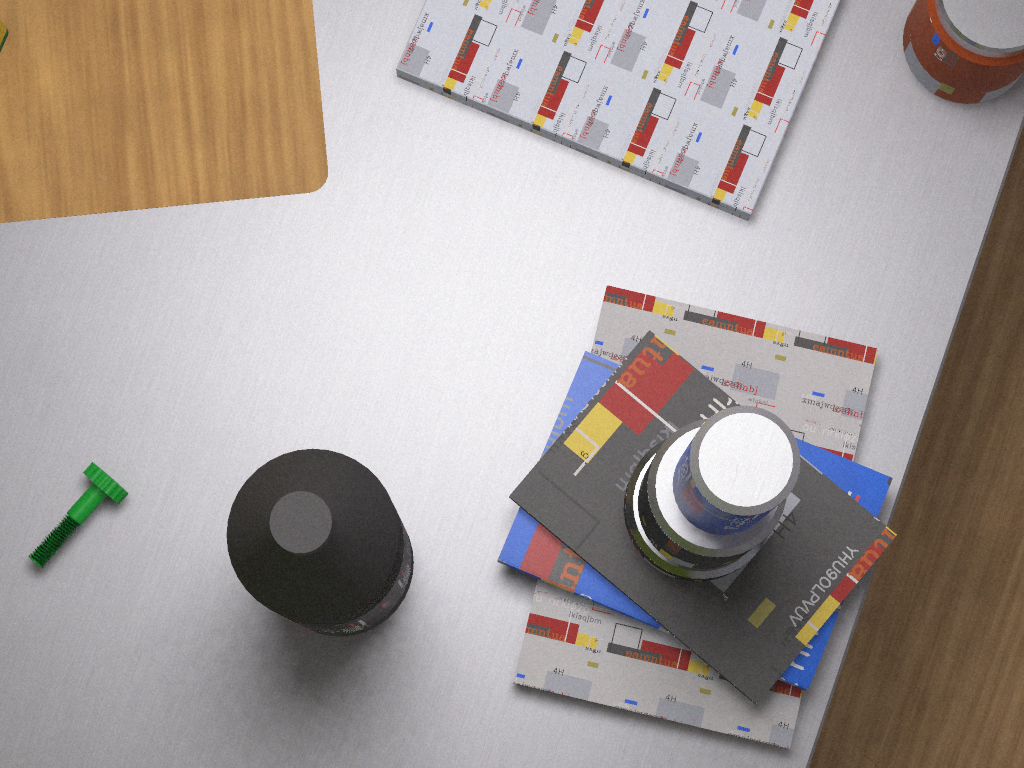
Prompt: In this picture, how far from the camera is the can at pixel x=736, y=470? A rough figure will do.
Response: 1.2 m

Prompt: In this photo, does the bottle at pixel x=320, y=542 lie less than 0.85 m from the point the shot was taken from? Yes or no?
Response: No

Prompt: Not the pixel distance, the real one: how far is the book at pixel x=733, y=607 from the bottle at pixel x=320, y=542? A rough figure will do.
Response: 0.3 m

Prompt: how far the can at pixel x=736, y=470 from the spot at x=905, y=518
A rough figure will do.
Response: 1.0 m

